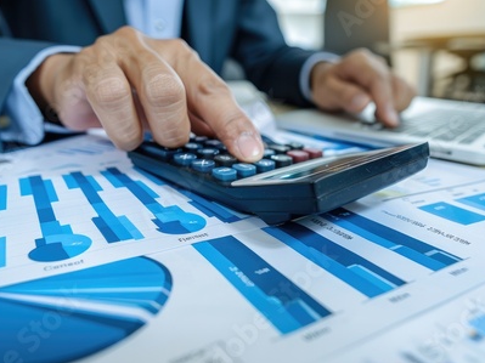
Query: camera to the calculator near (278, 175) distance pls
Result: 0.286 metres
